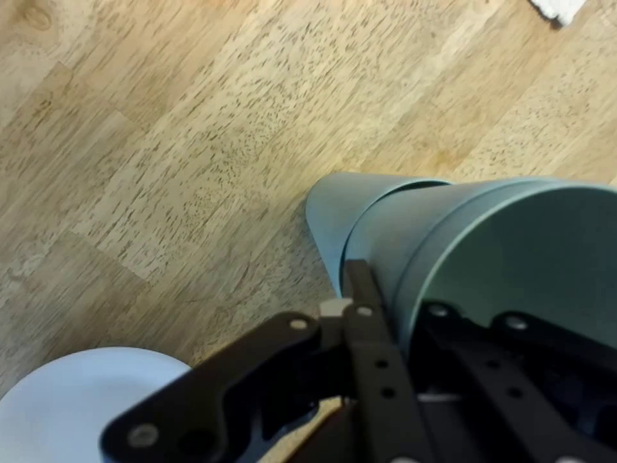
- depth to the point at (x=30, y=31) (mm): 269
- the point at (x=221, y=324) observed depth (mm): 356
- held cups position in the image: (x=409, y=218)
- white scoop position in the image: not in view
